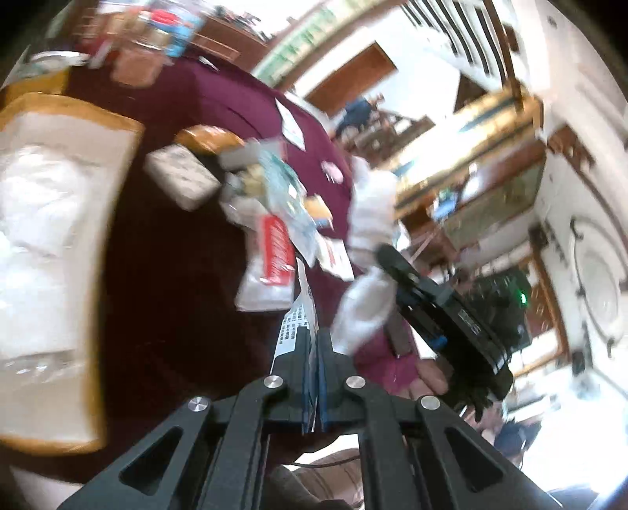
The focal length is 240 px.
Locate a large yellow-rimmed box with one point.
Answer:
(94, 118)

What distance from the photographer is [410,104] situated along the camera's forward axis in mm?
3618

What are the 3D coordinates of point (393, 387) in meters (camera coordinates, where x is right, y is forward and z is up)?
(0.135, 0.343, -0.191)

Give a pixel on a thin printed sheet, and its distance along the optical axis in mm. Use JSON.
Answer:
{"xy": [298, 322], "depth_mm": 123}

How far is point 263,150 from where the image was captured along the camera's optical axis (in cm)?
28.6

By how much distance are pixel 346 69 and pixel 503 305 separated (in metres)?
5.14

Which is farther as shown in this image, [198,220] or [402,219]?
[402,219]

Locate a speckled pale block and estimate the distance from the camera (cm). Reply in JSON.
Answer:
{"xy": [183, 179], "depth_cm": 21.3}

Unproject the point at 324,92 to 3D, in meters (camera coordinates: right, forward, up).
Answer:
(0.279, 3.841, 3.529)

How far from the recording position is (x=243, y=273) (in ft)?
0.81

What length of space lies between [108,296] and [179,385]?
0.286ft

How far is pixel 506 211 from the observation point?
294.3 centimetres

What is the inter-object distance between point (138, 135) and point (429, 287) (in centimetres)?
30.5

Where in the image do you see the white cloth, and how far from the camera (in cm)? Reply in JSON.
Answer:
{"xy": [371, 204], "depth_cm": 20.5}

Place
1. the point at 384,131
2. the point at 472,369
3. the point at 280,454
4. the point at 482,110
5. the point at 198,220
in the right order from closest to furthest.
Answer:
the point at 472,369 < the point at 280,454 < the point at 198,220 < the point at 482,110 < the point at 384,131

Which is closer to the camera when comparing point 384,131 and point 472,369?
point 472,369

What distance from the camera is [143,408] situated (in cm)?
11.8

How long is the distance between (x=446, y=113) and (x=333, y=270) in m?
5.00

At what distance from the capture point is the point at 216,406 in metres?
0.07

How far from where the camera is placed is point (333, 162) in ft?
2.15

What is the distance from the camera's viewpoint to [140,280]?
16.1cm
